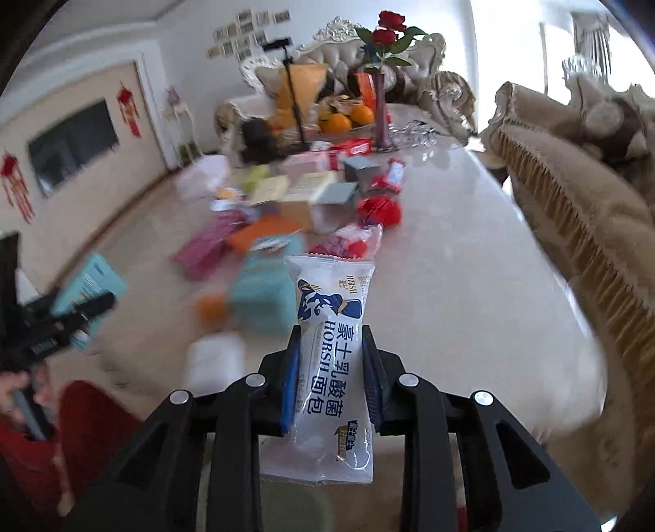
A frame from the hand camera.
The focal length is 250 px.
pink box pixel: (204, 247)
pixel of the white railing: not found
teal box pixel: (266, 295)
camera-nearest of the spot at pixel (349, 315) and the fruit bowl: the spot at pixel (349, 315)
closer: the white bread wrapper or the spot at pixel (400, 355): the white bread wrapper
